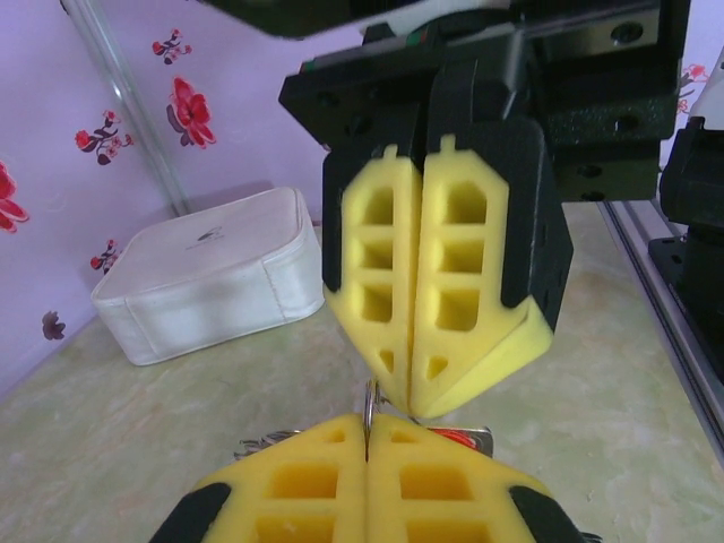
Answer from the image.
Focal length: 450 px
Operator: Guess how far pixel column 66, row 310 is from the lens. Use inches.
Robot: 25
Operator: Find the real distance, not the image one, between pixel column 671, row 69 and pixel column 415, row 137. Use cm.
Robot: 6
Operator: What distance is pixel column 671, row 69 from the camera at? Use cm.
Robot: 10
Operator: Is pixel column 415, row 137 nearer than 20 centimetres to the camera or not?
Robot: Yes
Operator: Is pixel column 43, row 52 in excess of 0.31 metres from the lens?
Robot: Yes
